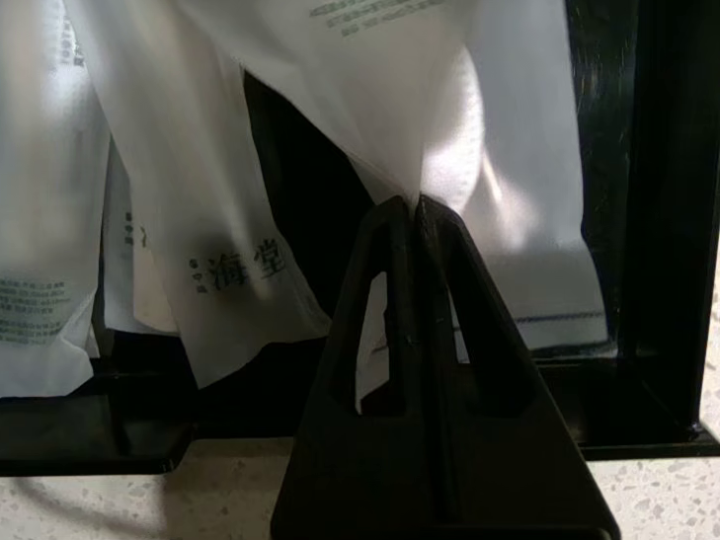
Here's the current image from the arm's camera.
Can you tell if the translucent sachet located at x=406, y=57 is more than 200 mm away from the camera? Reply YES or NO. NO
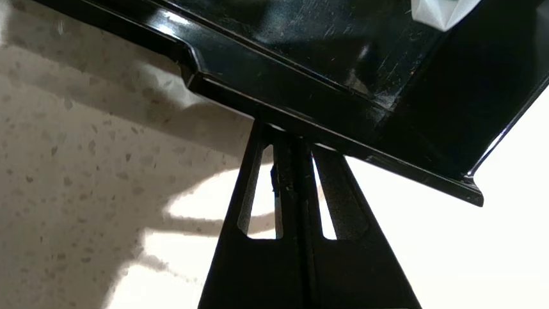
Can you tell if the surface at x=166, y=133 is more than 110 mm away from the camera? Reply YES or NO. YES
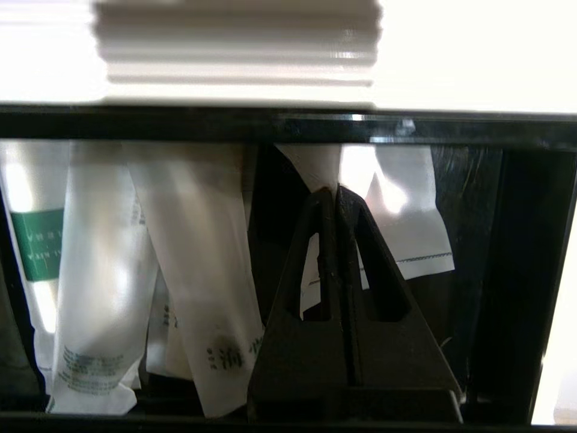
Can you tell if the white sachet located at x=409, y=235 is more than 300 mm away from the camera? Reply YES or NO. NO
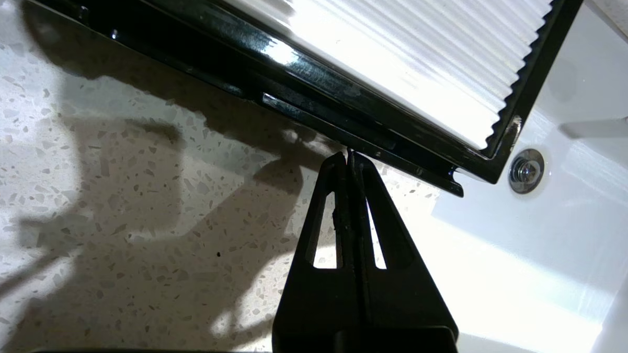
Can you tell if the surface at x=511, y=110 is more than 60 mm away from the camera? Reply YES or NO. YES
